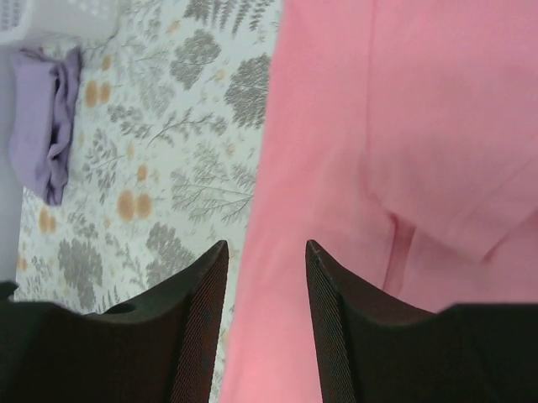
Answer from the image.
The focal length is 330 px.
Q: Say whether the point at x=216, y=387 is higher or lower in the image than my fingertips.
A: lower
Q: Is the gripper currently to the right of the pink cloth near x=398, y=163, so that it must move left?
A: no
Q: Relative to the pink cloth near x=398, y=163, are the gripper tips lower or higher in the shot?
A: lower
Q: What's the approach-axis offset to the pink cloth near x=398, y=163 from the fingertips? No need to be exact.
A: 7 centimeters
